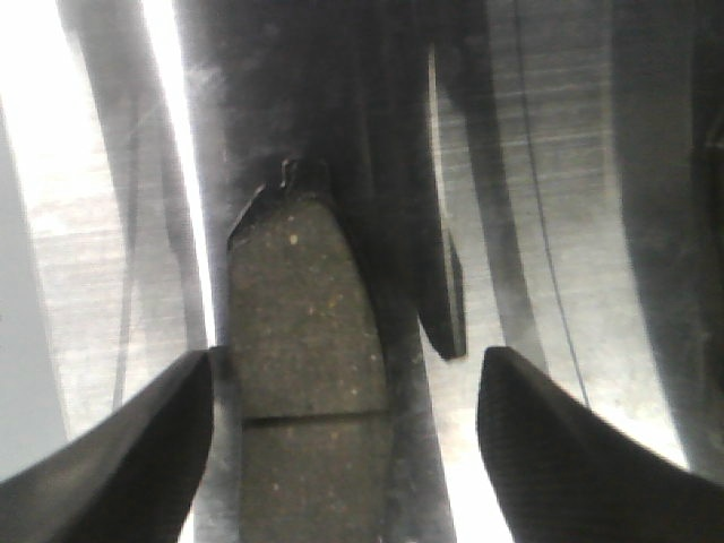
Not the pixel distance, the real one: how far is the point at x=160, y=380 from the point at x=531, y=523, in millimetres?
70 millimetres
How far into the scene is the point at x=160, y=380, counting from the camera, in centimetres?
10.5 centimetres
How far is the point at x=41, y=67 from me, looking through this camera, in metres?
0.128 metres
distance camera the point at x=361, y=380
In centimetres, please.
12.7 centimetres
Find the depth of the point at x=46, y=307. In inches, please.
5.4 inches
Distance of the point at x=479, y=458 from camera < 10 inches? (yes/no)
Yes
